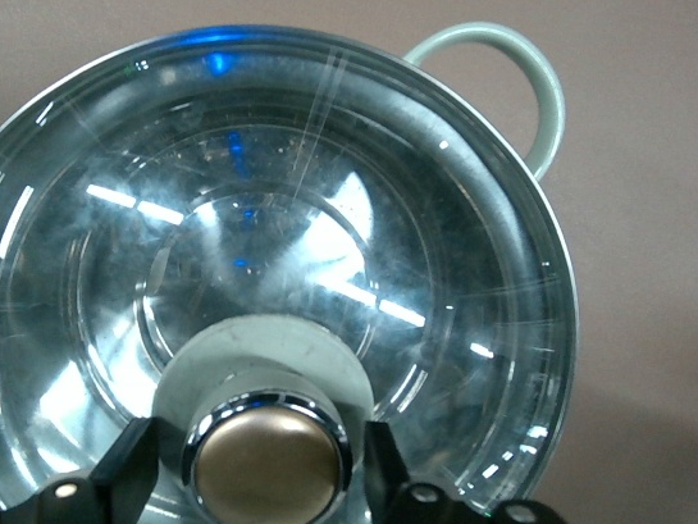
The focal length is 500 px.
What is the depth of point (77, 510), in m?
0.10
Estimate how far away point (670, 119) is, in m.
0.31
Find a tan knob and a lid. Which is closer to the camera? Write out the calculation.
Tan knob: at (267, 466), depth ≈ 12.8 cm
Lid: at (213, 176), depth ≈ 23.1 cm
Depths: 12.8 < 23.1
Closer: tan knob
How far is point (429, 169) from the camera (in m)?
0.19
